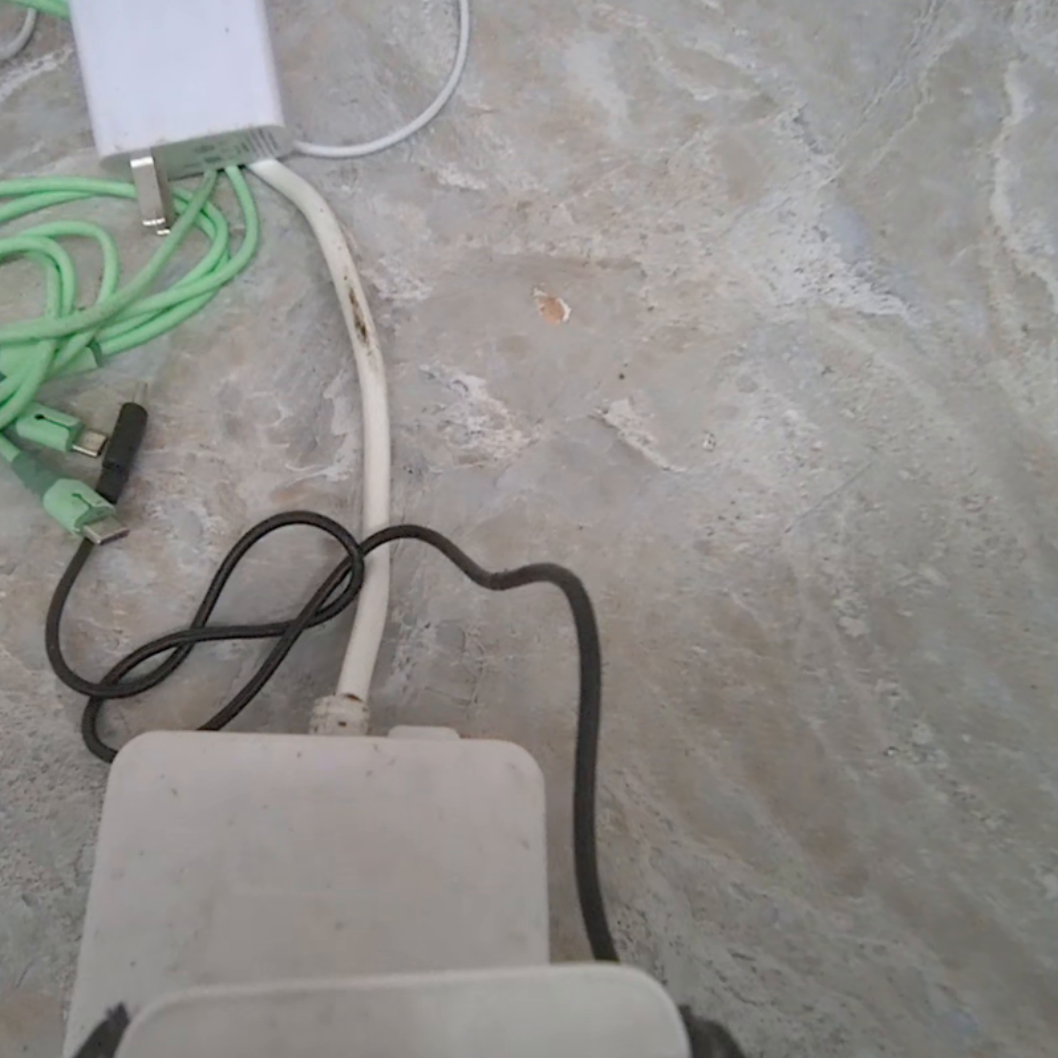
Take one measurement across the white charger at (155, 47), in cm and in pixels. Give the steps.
True size ≈ 4.9 cm
Edge pixels: (79, 62), (268, 26)
Size in pixels = sqrt((268 - 79)^2 + (62 - 26)^2) = 192 px
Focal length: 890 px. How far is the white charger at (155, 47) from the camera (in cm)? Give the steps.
Depth = focal length * true size / size in pixels = 890 * 4.9 / 192 = 22.7 cm
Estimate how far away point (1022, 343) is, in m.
0.234
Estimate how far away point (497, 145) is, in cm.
26.7
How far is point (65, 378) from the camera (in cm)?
23.5
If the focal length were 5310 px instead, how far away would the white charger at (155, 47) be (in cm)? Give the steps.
Depth = focal length * true size / size in pixels = 5310 * 4.9 / 192 = 135.5 cm
